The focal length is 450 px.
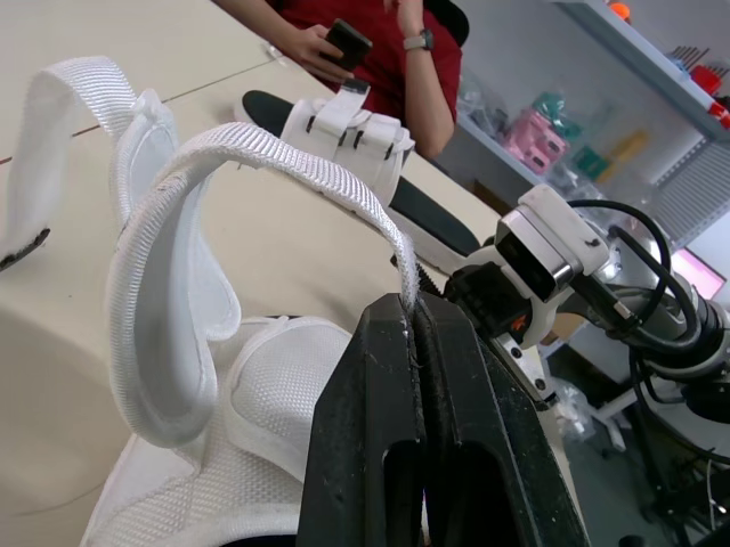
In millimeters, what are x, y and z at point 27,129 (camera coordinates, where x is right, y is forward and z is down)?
(-103, 135, -45)

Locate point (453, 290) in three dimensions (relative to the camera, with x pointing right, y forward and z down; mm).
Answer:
(46, 237, 7)

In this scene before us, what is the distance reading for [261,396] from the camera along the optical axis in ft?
0.415

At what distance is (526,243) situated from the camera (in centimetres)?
20.8

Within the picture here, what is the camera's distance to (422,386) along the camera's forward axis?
68 mm

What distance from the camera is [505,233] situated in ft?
0.701

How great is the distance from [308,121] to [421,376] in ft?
1.055

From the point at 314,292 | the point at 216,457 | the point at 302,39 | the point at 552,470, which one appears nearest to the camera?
the point at 552,470

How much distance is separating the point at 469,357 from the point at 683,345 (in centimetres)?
25.8

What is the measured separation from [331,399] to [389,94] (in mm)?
1014

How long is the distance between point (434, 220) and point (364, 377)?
37.2cm

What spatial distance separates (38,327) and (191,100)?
25.7 centimetres

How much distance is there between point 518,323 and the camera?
0.228 meters

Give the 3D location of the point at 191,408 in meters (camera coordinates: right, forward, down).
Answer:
(-0.046, 0.118, 0.035)

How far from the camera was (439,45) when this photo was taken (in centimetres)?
99.0

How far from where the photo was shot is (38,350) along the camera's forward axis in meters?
0.172

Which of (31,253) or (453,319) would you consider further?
(31,253)

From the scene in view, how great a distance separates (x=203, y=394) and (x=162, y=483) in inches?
0.97

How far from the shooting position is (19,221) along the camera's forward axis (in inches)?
6.70

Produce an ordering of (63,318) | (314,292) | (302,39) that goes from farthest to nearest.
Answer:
(302,39), (314,292), (63,318)

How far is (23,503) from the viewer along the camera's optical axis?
5.48 inches

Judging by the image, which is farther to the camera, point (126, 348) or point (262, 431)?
point (262, 431)

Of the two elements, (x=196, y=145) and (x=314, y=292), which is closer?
(x=196, y=145)
